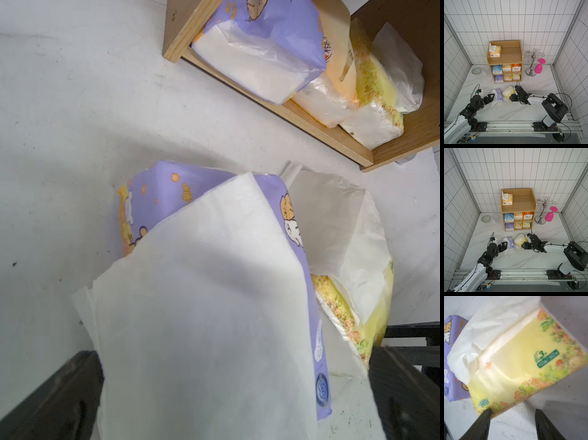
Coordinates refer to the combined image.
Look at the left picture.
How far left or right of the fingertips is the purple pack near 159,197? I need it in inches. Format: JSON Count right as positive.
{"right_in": -1.2}
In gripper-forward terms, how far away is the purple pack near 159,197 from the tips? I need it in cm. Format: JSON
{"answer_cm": 5.3}
